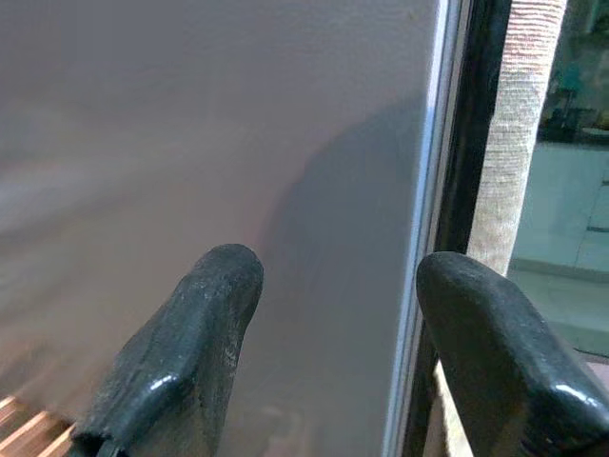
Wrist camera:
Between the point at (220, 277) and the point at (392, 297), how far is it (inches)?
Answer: 5.5 inches
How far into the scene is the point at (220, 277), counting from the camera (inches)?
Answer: 3.1 inches
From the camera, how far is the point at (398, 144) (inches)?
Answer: 6.6 inches
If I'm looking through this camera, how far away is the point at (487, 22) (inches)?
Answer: 5.6 inches
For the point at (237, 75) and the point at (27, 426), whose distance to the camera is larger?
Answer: the point at (27, 426)
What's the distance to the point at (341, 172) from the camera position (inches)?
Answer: 7.2 inches
